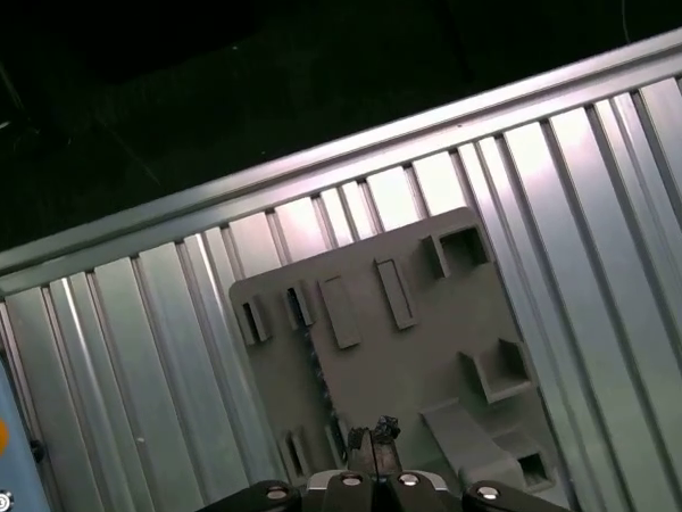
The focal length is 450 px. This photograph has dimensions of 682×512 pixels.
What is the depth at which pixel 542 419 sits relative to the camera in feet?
1.164

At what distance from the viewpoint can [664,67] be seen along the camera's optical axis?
0.371 metres

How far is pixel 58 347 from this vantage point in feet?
1.209

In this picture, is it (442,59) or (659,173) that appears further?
(442,59)

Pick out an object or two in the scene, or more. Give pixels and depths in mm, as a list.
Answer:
- block (409,366): 355 mm
- ram (319,377): 353 mm

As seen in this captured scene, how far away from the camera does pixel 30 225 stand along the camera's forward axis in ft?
3.969

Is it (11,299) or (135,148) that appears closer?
(11,299)

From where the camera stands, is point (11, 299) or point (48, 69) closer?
point (11, 299)

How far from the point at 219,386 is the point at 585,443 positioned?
298 millimetres

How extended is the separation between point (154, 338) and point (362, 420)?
18.1 cm

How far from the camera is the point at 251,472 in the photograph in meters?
0.359

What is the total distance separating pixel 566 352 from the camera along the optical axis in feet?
1.185

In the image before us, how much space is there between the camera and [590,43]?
1210 mm

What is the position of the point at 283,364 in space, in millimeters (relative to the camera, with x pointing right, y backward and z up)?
(-46, -358, -86)

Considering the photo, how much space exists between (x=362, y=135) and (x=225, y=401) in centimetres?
24.3

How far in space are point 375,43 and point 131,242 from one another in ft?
3.431

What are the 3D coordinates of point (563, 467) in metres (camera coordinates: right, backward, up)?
(0.178, -0.358, -0.169)

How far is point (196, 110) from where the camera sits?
1212 mm
